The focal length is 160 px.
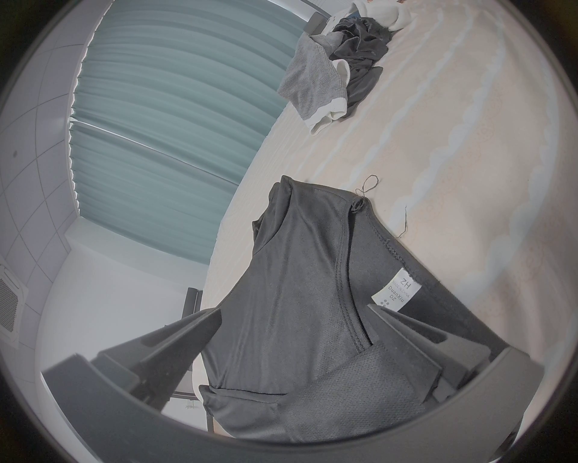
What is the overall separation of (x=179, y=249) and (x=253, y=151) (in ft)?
6.383

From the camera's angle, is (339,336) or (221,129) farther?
(221,129)

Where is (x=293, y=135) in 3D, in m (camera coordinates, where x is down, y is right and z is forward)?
(-0.290, 0.017, 0.429)

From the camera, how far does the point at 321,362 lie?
0.116 m

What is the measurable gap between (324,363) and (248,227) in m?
0.424

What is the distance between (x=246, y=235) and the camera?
1.563 feet

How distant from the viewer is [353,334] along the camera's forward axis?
106 mm

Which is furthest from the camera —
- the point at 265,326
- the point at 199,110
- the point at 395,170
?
the point at 199,110

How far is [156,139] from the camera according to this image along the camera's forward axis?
1.113 m

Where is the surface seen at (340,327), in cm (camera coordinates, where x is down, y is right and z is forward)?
(8.2, 4.4, 11.8)

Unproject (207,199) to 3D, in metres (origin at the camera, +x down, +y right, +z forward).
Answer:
(-0.386, -0.975, 1.748)

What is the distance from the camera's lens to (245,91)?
105.4 cm

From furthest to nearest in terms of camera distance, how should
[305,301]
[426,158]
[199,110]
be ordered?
[199,110]
[305,301]
[426,158]

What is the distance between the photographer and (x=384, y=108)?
0.152 m

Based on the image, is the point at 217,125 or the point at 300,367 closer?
the point at 300,367

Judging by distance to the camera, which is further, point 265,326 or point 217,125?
point 217,125

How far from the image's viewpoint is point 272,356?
0.171 metres

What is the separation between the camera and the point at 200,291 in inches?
84.80

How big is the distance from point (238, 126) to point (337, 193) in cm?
152.4

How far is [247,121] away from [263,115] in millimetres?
159

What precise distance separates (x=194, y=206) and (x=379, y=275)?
211.1cm

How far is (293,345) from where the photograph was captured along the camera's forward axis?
15.2 centimetres

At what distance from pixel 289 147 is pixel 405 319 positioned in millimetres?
464
